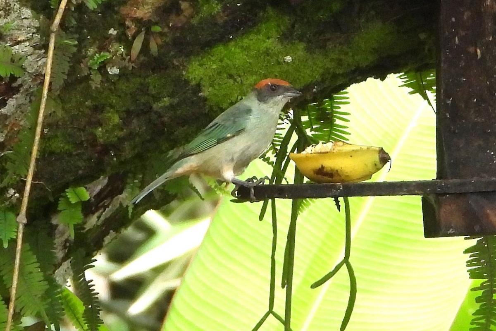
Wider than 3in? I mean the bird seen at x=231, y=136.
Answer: No
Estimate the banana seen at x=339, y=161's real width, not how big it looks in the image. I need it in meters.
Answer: A gripper closing on the banana seen at x=339, y=161 needs an opening of about 0.024m.
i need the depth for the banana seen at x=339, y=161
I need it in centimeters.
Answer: From the viewpoint of this photo, the banana seen at x=339, y=161 is 50.1cm away.
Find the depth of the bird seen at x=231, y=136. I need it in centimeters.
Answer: The distance between the lens and the bird seen at x=231, y=136 is 60.7cm.
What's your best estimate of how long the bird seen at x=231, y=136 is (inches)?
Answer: End to end, the bird seen at x=231, y=136 spans about 5.7in.
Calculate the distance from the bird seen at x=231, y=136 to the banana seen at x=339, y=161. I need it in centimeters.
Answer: The distance separating the bird seen at x=231, y=136 and the banana seen at x=339, y=161 is roughly 12.7cm.
